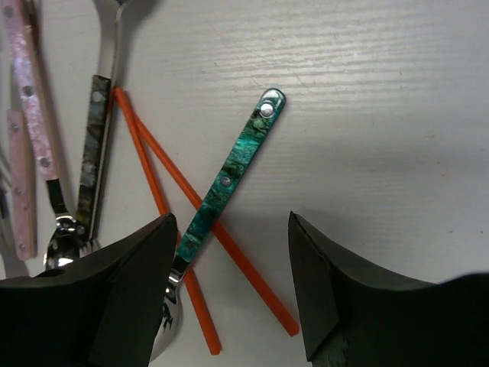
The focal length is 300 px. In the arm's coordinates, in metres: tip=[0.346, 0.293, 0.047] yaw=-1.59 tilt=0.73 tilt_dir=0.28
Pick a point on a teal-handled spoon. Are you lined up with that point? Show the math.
Teal-handled spoon: at (269, 107)
Spot straight below the gripper: (249, 204)
Error right in the picture ≈ 0.014 m
Error up in the picture ≈ 0.057 m
Picture right, in the arm's axes = (cos(yaw), sin(yaw)) = (cos(-1.59), sin(-1.59)) = (-0.019, -1.000)
Picture up, in the arm's axes = (-sin(yaw), cos(yaw)) = (1.000, -0.019)
Move = error right × picture right + error up × picture up = 0.014 × (-0.019, -1.000) + 0.057 × (1.000, -0.019) = (0.057, -0.015) m
Target = tip + move = (0.346, 0.293) + (0.057, -0.015) = (0.403, 0.278) m
Distance to move = √(0.057² + (-0.015)²) = 0.059 m
Lined up (within 0.02 m)? 0.059 ≥ 0.02, so no
